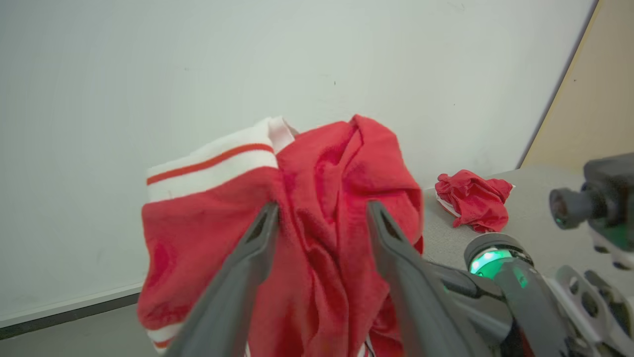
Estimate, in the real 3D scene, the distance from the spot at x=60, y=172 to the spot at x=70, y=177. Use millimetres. 18
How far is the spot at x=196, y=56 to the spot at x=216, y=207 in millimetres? 518
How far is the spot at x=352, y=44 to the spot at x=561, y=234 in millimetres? 678
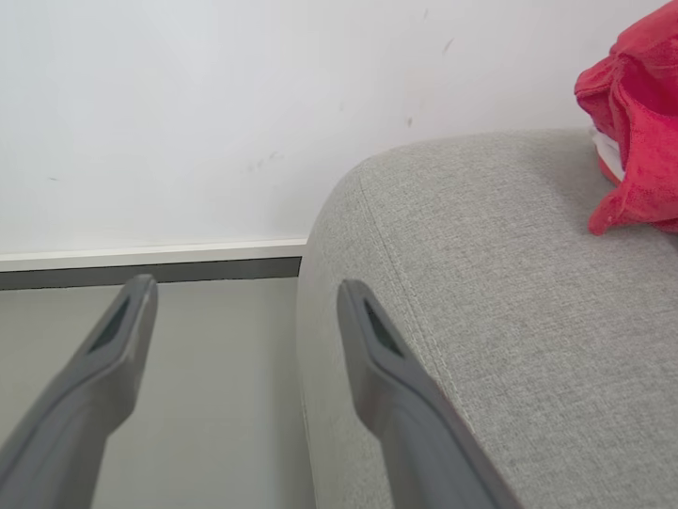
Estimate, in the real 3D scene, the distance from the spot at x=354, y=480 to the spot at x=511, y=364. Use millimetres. 102
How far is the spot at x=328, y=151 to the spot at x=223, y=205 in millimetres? 169
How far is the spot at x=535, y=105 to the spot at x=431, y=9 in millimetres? 201
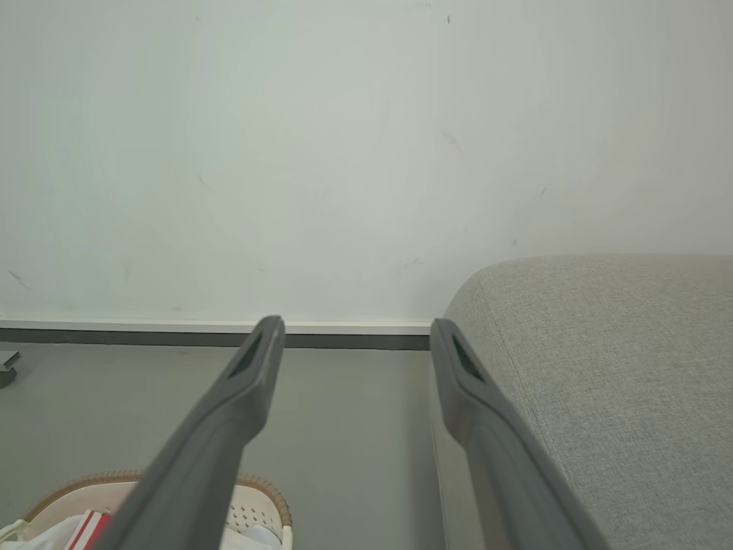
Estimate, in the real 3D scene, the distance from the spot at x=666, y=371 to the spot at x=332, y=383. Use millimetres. 581
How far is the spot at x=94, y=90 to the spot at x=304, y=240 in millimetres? 414
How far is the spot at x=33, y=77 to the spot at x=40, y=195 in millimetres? 210
